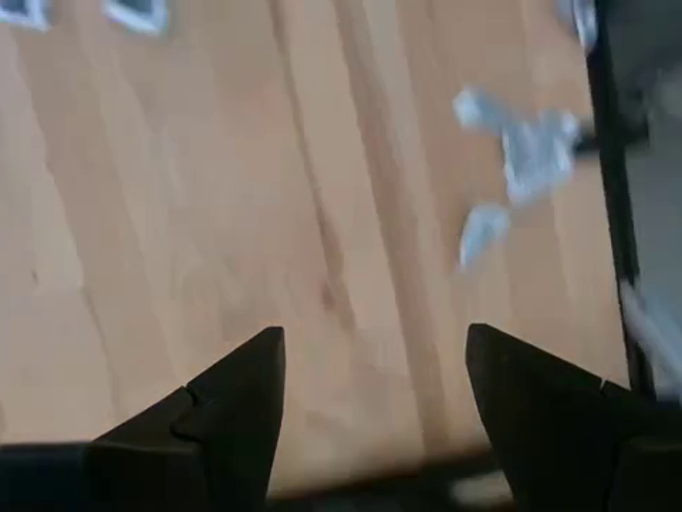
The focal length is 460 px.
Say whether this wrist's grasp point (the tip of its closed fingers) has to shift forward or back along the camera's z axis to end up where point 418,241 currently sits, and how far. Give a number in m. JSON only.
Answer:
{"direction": "forward", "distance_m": 0.258}

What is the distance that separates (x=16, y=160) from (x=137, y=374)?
186 millimetres

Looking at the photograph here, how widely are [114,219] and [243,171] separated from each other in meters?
0.105

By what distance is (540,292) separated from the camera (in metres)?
0.380

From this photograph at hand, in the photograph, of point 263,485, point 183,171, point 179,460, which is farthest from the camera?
point 183,171

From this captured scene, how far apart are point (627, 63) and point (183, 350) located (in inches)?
16.42

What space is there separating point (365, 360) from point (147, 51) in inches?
11.37

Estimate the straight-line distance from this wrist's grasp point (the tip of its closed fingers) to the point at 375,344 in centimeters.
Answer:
27.0

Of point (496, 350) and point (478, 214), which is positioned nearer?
point (496, 350)

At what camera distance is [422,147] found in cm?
35.9

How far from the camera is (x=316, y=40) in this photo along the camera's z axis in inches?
13.55

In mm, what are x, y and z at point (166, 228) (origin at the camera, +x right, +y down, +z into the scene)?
(-134, -21, 350)

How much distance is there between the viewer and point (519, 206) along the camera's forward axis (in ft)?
1.216

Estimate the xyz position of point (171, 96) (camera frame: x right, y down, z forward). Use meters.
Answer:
(-0.127, -0.119, 0.339)

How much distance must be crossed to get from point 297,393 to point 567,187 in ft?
0.899

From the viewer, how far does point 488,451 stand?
386 millimetres

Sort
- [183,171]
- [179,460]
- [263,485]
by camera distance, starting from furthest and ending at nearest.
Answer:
[183,171] → [263,485] → [179,460]

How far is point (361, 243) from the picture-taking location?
36.4cm

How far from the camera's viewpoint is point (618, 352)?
391mm

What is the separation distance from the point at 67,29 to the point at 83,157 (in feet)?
0.301

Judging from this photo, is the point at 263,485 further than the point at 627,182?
No

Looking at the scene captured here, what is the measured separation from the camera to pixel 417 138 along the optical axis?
0.358m

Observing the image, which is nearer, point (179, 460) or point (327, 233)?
point (179, 460)

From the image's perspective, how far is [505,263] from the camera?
1.230 ft

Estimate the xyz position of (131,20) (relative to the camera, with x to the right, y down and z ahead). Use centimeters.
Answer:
(-15.3, -17.1, 33.1)

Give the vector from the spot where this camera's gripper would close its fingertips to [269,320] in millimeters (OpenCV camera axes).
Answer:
(-65, 31, 255)

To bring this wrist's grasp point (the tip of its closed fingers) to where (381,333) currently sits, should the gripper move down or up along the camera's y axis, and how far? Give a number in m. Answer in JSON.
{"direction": "down", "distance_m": 0.043}
